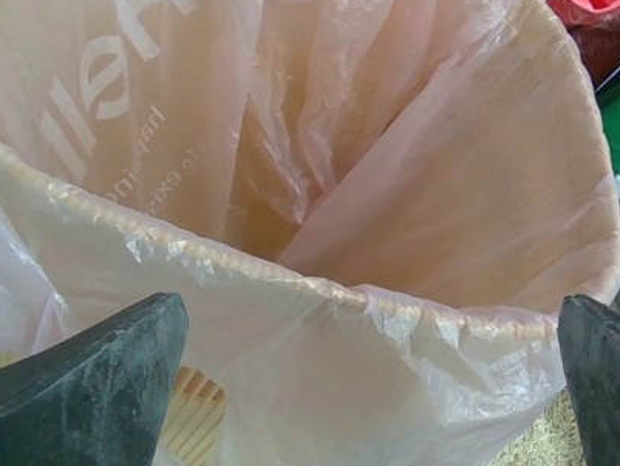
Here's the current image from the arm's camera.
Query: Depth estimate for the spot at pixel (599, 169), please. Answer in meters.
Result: 0.266 m.
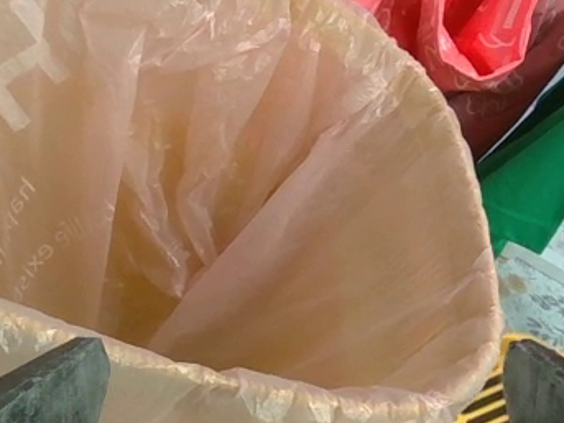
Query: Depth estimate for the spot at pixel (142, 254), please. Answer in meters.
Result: 0.422 m.
